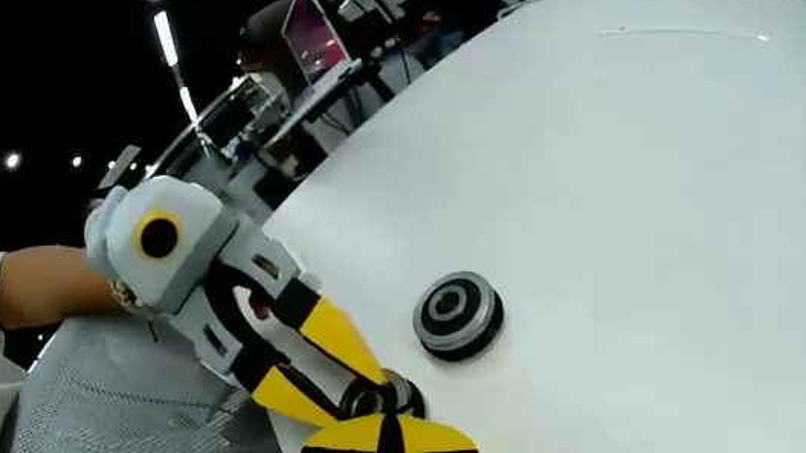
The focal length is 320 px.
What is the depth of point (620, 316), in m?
0.11
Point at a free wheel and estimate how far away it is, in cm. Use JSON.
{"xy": [460, 311], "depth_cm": 14.2}
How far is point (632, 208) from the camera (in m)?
0.14
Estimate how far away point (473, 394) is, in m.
0.13
